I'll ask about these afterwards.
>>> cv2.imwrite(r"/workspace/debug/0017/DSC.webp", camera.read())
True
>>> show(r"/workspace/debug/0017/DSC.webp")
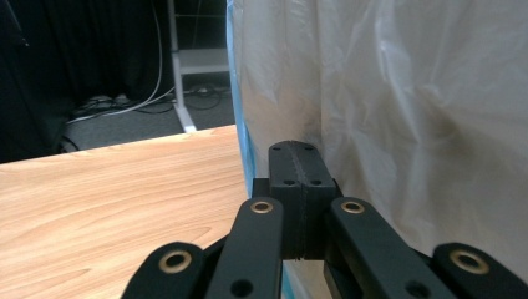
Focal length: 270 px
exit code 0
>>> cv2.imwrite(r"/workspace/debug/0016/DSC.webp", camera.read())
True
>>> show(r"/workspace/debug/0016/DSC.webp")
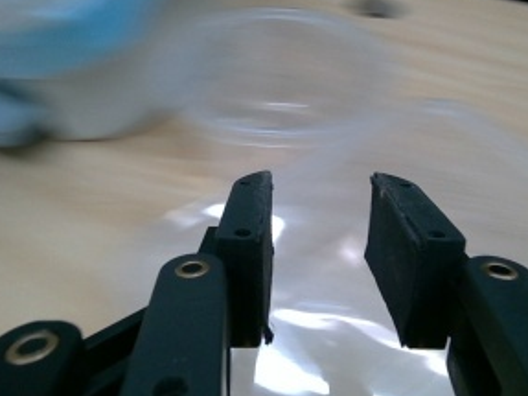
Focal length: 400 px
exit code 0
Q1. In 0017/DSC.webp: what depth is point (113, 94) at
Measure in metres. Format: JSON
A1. {"estimate_m": 1.78}

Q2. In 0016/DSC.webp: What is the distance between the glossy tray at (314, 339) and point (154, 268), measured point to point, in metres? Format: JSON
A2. {"estimate_m": 0.09}

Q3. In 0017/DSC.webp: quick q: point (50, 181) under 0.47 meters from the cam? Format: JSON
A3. {"estimate": true}

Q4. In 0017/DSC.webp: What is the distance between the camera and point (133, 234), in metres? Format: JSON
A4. {"estimate_m": 0.24}

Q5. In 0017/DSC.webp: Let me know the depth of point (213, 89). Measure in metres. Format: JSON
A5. {"estimate_m": 2.08}

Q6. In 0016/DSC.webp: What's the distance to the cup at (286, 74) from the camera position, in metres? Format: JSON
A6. {"estimate_m": 0.32}

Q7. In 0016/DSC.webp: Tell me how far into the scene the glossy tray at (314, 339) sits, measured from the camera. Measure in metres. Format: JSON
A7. {"estimate_m": 0.18}

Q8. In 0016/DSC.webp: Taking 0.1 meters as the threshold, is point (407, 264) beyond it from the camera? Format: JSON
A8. {"estimate": false}

